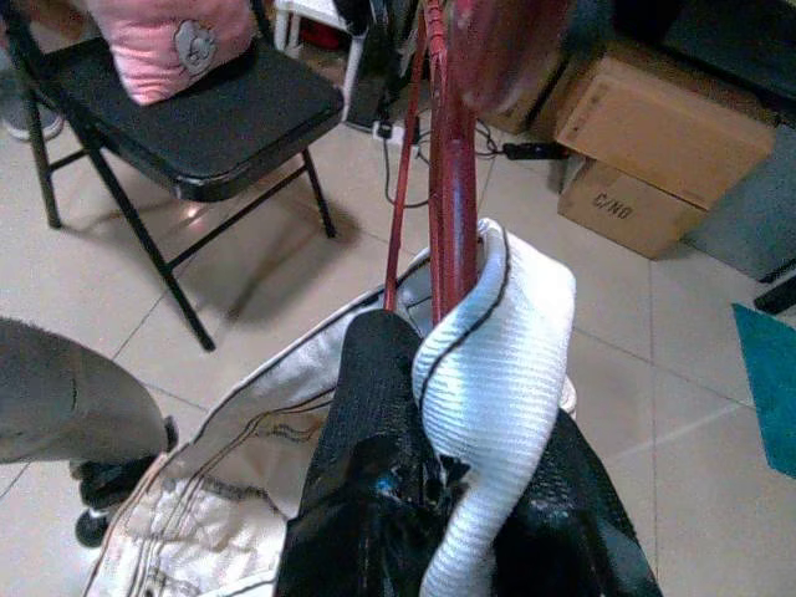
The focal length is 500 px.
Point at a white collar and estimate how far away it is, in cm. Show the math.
Position in the image: (498, 373)
Edges: (415, 401), (554, 424)
Size in the image = √((554 - 415)² + (424 - 401)²) = 141 px
Real size ≈ 1.7 cm
Distance = focal length × real size / size in the image = 500 × 1.7 / 141 = 6.0 cm
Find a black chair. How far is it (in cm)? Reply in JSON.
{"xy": [185, 112], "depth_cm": 80.3}
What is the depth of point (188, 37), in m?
0.772
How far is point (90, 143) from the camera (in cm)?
76.3
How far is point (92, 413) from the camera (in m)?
0.370
